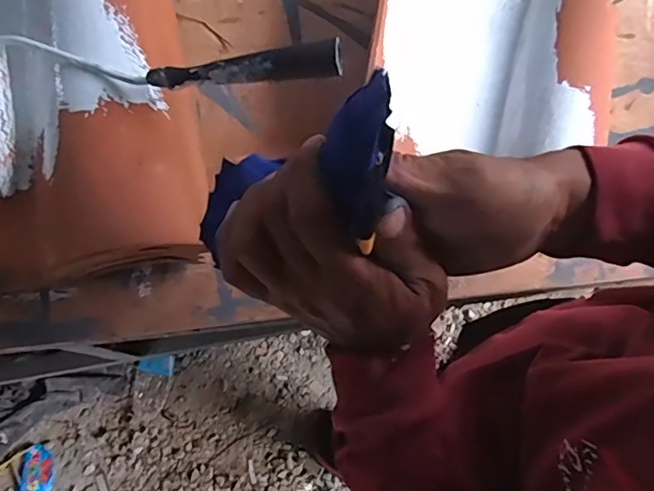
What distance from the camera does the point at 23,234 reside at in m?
0.412

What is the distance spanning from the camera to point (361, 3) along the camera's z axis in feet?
2.282

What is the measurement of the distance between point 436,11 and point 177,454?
113.0cm

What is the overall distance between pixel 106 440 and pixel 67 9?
1.144 m

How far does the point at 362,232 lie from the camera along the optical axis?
0.796 ft

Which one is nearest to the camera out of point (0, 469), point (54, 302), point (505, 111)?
point (54, 302)

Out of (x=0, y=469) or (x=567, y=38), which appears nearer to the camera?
(x=567, y=38)

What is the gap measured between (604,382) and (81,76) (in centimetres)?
39.2

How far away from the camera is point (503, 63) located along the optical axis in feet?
2.165

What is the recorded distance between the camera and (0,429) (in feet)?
4.082

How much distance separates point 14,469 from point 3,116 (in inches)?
46.25

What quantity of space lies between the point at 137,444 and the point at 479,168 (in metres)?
1.273

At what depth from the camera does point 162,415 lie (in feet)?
4.252

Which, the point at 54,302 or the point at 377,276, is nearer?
the point at 377,276

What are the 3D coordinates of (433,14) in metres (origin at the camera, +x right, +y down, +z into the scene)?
(0.126, -0.274, 0.641)

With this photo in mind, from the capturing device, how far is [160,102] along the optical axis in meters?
0.406

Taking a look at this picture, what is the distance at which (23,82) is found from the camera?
41.8 centimetres

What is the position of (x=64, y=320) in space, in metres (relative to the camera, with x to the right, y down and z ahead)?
(-0.295, 0.084, 0.577)

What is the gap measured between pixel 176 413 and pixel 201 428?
0.241ft

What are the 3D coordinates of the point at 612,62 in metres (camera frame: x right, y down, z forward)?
(0.355, -0.227, 0.679)

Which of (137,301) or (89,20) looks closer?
(89,20)

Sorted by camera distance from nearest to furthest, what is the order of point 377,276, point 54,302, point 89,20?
1. point 377,276
2. point 89,20
3. point 54,302

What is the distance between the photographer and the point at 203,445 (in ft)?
4.208
